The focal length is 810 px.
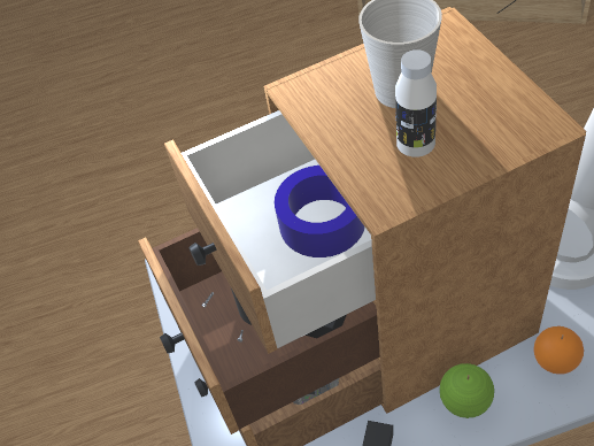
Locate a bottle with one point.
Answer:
(416, 105)

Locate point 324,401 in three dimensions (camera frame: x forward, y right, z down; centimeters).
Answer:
(107.9, 3.7, 24.2)

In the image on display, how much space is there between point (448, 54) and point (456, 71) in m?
0.033

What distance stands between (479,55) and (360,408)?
514 mm

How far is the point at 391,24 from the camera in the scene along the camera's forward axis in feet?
3.079

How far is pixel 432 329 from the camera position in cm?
104.7

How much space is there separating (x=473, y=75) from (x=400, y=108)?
164 millimetres

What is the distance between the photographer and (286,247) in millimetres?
1015

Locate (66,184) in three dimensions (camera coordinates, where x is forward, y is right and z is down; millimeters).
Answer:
(2436, -692, -114)

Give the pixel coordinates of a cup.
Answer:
(396,27)

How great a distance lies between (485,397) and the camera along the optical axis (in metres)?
1.107

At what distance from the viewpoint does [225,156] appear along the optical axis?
3.356 feet

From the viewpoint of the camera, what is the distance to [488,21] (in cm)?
267.2

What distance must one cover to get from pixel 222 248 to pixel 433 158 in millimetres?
255

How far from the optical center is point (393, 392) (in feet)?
3.702

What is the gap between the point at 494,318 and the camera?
3.653 feet
